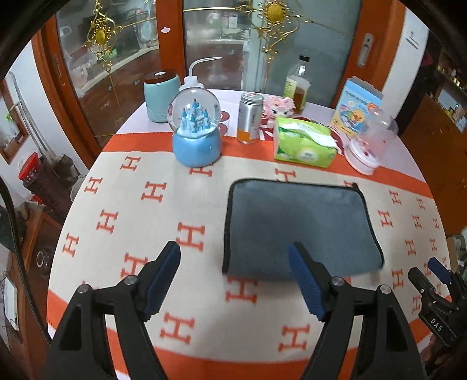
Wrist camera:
For this image, determine the depth of the silver can at column 249, row 118. Answer in cm. Tell me briefly. Estimated at 36 centimeters.
For this image, determine the depth of the green tissue pack at column 303, row 141. Answer in cm. Tell me briefly. Estimated at 34 centimeters.
For this image, determine the depth of the blue box at column 357, row 106. Answer in cm. Tell me briefly. Estimated at 39 centimeters.
For this image, determine the depth of the grey towel at column 301, row 228. Answer in cm. Tell me briefly. Estimated at 29 centimeters.
For this image, determine the depth of the blue snow globe at column 195, row 131. Answer in cm. Tell me briefly. Estimated at 31 centimeters.
For this image, determine the depth of the bottle at column 298, row 84. Answer in cm. Tell me briefly. Estimated at 42 centimeters.
how far is the blue box at column 357, row 106 from the green tissue pack at column 303, row 141 in real life
Answer in cm. Tell me briefly. Around 29 centimeters, point to point.
Give the 3D distance separating the pink domed ornament at column 369, row 140 and the silver can at column 249, row 118. Answer in cm. Tell me briefly. Close to 30 centimeters.
